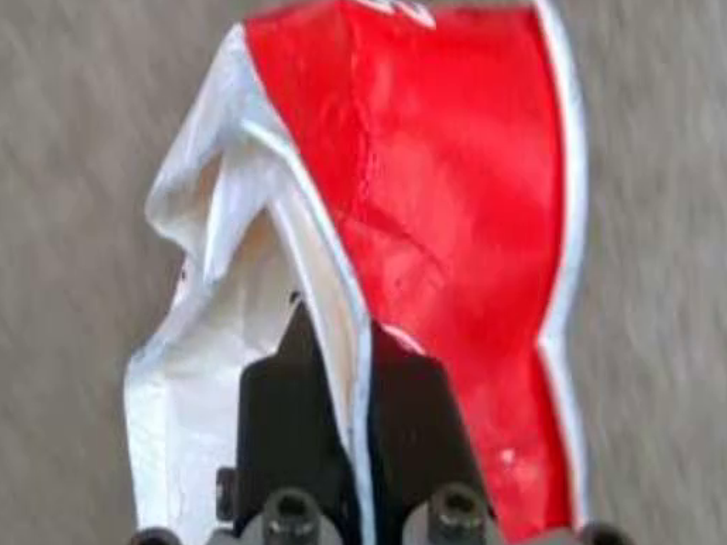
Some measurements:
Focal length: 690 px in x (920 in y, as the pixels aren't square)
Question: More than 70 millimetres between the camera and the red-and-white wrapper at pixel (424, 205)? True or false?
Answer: True.

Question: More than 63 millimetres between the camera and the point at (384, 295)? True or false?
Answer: True.

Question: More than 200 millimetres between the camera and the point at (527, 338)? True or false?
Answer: False.

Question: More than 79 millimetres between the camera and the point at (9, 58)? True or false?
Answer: True.

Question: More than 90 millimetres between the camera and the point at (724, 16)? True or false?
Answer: True.

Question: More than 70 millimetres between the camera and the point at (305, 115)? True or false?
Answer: True.

